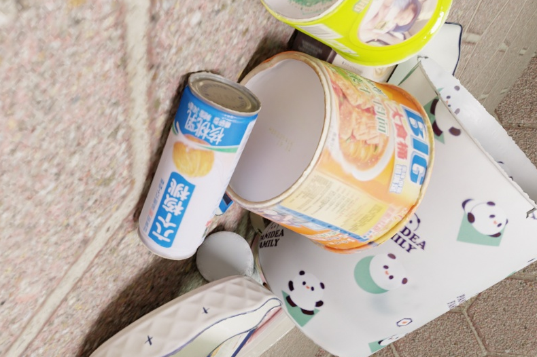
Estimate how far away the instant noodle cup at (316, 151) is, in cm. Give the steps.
Opposite edges: (240, 82), (434, 152)
Real span ≈ 16.3 cm
Apparent span = √((434 − 240)² + (152 − 82)²) = 206 px
Focal length ≈ 620 px
Distance = focal length × real span ÷ apparent span = 620 × 16.3 ÷ 206 = 49.1 cm
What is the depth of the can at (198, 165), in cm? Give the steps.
Opposite edges: (229, 79), (160, 256)
Real span ≈ 14.0 cm
Apparent span = √((229 − 160)² + (256 − 79)²) = 190 px
Distance = focal length × real span ÷ apparent span = 620 × 14.0 ÷ 190 = 45.7 cm
